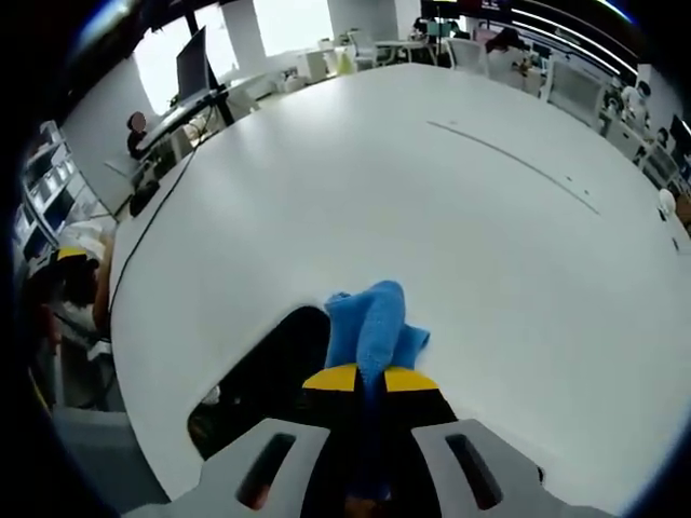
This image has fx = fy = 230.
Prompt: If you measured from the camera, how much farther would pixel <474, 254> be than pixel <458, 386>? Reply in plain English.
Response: From the camera, pixel <474, 254> is more distant than pixel <458, 386> by 48mm.

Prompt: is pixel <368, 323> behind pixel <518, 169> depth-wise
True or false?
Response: false

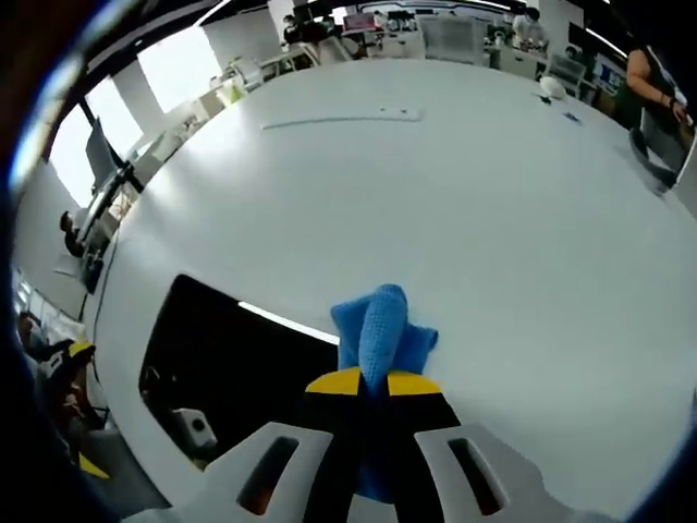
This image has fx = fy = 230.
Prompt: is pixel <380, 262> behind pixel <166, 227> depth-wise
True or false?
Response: false

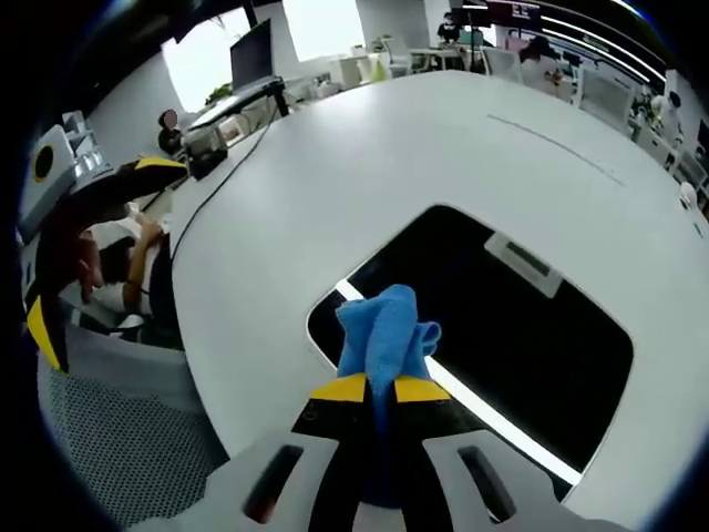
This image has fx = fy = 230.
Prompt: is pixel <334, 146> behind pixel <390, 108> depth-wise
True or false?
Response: false

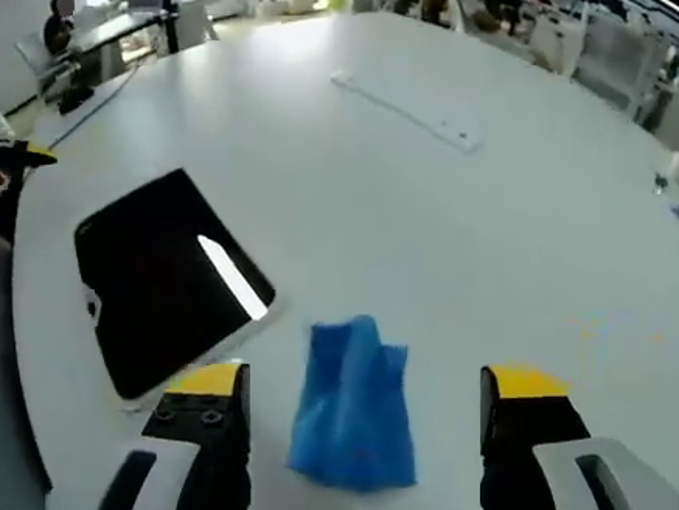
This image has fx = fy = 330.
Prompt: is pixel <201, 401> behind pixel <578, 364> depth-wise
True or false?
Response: false

